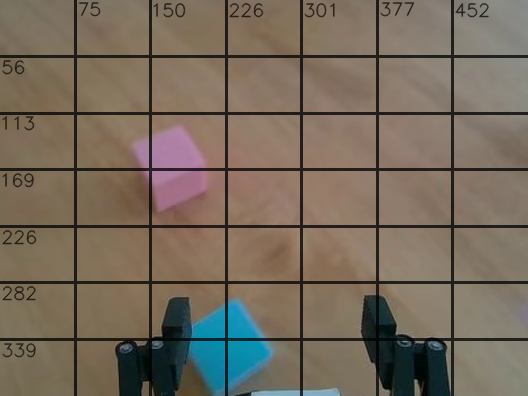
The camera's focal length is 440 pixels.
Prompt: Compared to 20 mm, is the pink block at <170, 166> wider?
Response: yes

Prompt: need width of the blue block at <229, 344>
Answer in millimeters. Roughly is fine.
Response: 32 mm

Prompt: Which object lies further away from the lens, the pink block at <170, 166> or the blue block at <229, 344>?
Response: the pink block

